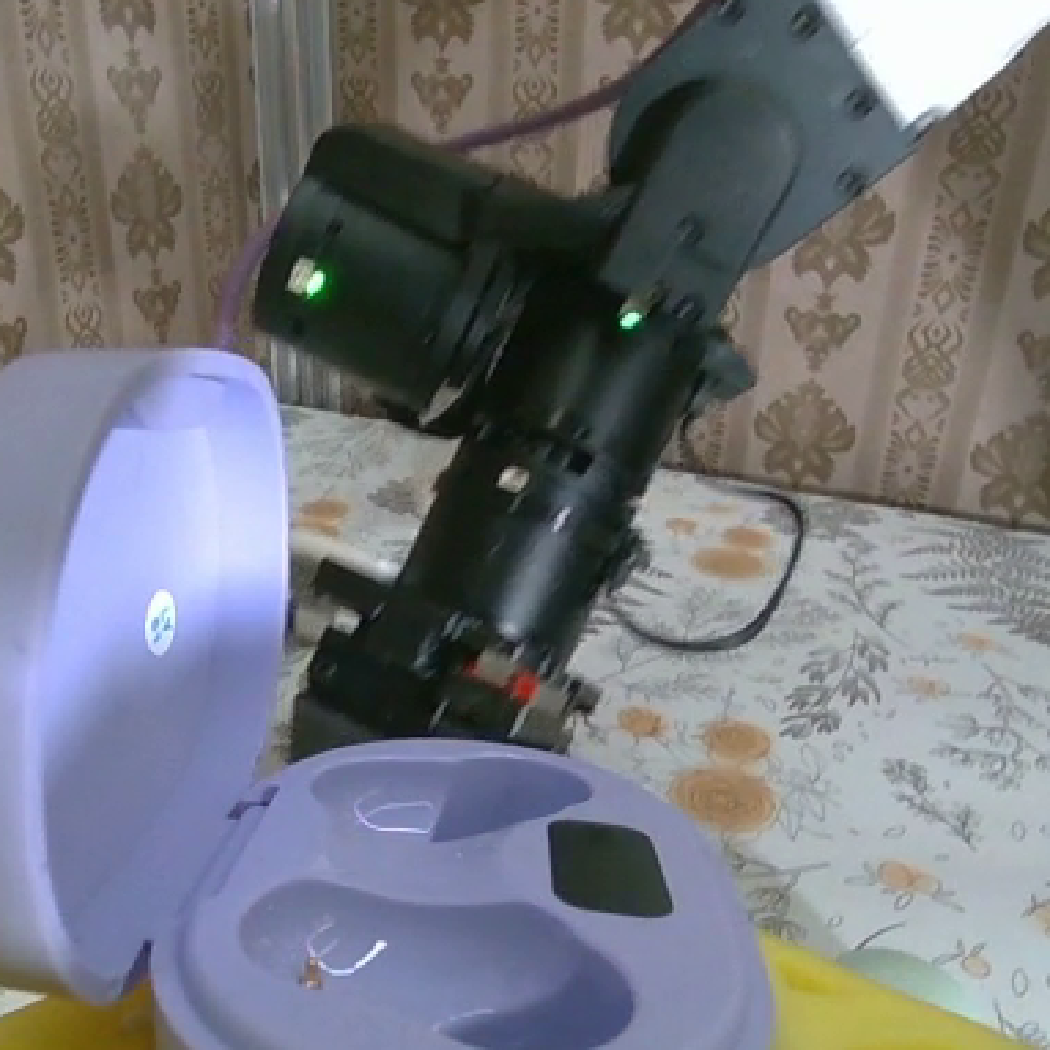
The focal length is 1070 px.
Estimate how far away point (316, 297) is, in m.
0.293
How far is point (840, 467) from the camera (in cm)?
72.8
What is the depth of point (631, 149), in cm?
26.8
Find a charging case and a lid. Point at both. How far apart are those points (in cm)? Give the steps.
Charging case: at (456, 974), depth ≈ 7.0 cm
Lid: at (91, 579), depth ≈ 7.2 cm
Difference across the image ≈ 3.6 cm
Depth difference = 7.2 − 7.0 = 0.2 cm
Distance = √(difference across the image² + depth difference²) = √(3.6² + 0.2²) = 3.6 cm
